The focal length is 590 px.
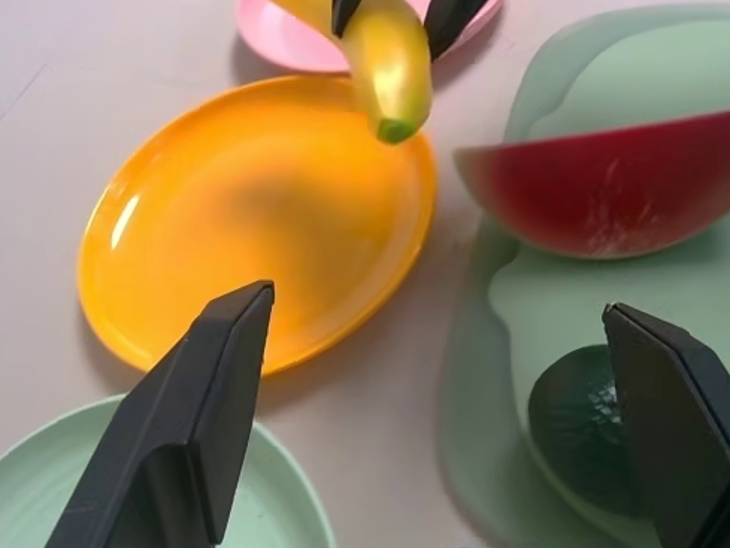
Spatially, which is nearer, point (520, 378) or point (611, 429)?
point (611, 429)

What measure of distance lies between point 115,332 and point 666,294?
27.1 centimetres

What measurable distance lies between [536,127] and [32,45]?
46.5cm

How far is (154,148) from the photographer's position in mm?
384

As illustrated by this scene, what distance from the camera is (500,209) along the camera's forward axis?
238 mm

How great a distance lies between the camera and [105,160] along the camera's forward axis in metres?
0.418

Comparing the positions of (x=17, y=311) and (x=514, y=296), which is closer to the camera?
(x=514, y=296)

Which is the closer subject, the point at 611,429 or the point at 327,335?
the point at 611,429

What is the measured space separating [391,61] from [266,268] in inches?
5.52

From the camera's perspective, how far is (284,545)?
233 millimetres

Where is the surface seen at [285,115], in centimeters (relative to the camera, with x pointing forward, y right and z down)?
(37.5, -5.0, -10.0)

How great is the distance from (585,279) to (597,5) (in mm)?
202

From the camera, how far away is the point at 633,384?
0.109 meters

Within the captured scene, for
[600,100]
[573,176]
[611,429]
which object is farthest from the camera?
[600,100]

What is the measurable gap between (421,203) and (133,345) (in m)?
0.166

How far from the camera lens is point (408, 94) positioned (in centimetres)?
21.5

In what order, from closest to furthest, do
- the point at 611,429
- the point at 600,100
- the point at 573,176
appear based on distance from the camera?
the point at 611,429 < the point at 573,176 < the point at 600,100

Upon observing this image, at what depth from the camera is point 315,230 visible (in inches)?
12.73

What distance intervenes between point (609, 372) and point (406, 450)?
0.102 metres

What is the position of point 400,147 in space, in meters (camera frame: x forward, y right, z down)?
(0.328, 0.020, -0.070)

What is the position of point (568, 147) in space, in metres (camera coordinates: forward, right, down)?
(0.215, 0.075, -0.047)

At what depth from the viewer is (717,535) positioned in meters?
0.081

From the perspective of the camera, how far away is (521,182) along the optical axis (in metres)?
0.226
